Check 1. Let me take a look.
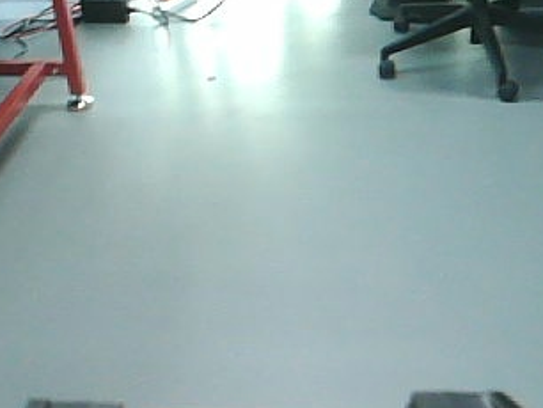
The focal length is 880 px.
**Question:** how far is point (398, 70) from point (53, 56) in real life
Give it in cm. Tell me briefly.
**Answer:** Estimated: 114 cm.

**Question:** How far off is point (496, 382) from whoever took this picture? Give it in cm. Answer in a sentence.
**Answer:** The depth is 152 cm.

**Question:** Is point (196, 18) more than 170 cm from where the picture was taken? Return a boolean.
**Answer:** True

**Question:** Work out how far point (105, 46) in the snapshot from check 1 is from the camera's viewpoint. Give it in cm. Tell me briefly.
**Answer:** Close to 297 cm.

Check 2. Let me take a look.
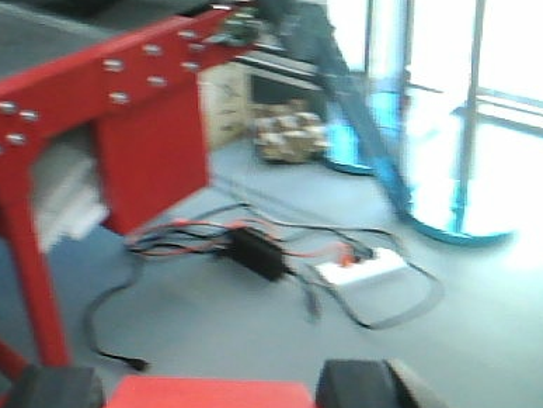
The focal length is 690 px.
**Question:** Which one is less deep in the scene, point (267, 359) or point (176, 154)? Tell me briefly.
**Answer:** point (176, 154)

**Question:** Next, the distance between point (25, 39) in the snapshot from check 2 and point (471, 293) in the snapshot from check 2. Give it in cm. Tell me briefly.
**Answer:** Roughly 116 cm in a straight line.

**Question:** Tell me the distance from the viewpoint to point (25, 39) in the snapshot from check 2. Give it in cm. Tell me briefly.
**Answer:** 113 cm, roughly.

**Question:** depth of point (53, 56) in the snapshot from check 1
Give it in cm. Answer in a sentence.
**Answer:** I'd say 293 cm.

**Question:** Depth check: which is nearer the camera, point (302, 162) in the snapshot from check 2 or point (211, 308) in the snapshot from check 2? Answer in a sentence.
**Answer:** Point (211, 308) in the snapshot from check 2 is the nearer one.

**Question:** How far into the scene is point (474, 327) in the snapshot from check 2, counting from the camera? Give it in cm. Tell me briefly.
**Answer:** Roughly 161 cm from the viewpoint.

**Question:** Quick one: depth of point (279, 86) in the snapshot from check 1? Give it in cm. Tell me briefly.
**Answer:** Close to 261 cm.

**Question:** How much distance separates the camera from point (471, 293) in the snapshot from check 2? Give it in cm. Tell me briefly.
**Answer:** Estimated at 172 cm.

